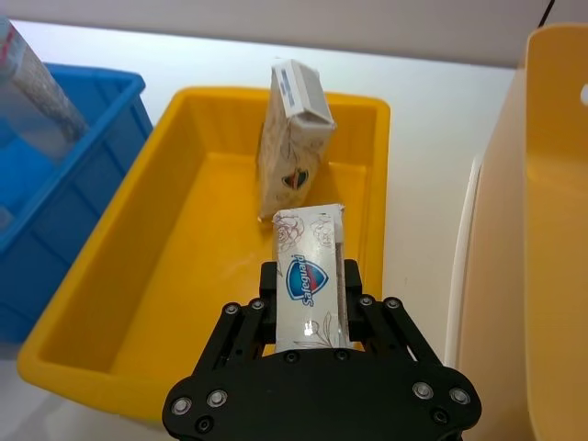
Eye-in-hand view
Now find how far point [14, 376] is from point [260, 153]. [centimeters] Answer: 23.9 centimeters.
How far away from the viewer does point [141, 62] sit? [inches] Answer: 18.3 inches.
